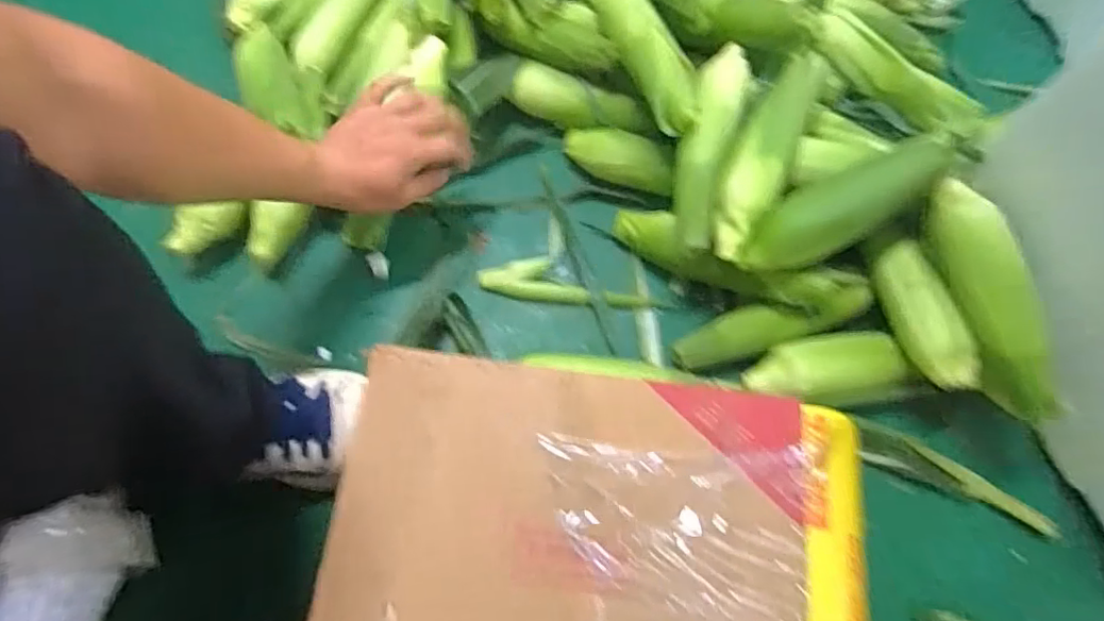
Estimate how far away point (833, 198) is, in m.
0.521
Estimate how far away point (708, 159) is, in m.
0.580
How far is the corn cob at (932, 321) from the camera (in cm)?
56.3
